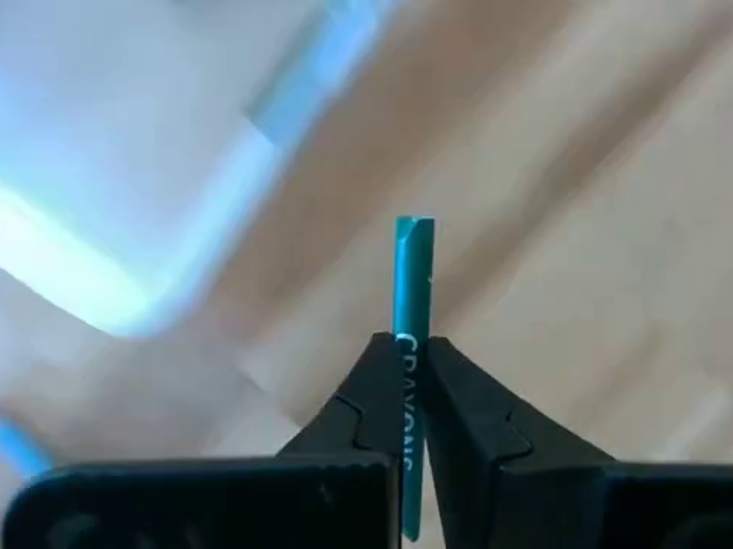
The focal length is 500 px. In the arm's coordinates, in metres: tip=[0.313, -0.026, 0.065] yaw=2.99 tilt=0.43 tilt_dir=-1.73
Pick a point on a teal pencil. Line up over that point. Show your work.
Teal pencil: at (413, 275)
Where the gripper would land: (405, 348)
Error right in the picture ≈ -0.003 m
Error up in the picture ≈ 0.019 m
Picture right, in the arm's axes = (cos(yaw), sin(yaw)) = (cos(2.99), sin(2.99)) = (-0.989, 0.151)
Picture up, in the arm's axes = (-sin(yaw), cos(yaw)) = (-0.151, -0.989)
Move = error right × picture right + error up × picture up = -0.003 × (-0.989, 0.151) + 0.019 × (-0.151, -0.989) = (0.000, -0.019) m
New position = tip + move = (0.313, -0.026) + (0.000, -0.019) = (0.313, -0.045) m
Distance to move = √(0.000² + (-0.019)²) = 0.019 m
Lined up to begin with (within 0.02 m)? 0.019 < 0.02, so yes
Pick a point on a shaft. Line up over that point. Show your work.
Shaft: at (408, 354)
Where the gripper would land: (405, 348)
Error right in the picture ≈ -0.005 m
Error up in the picture ≈ 0.003 m
Picture right, in the arm's axes = (cos(yaw), sin(yaw)) = (cos(2.99), sin(2.99)) = (-0.989, 0.151)
Picture up, in the arm's axes = (-sin(yaw), cos(yaw)) = (-0.151, -0.989)
Move = error right × picture right + error up × picture up = -0.005 × (-0.989, 0.151) + 0.003 × (-0.151, -0.989) = (0.004, -0.004) m
New position = tip + move = (0.313, -0.026) + (0.004, -0.004) = (0.317, -0.030) m
Distance to move = √(0.004² + (-0.004)²) = 0.006 m
Lined up to begin with (within 0.02 m)? 0.006 < 0.02, so yes
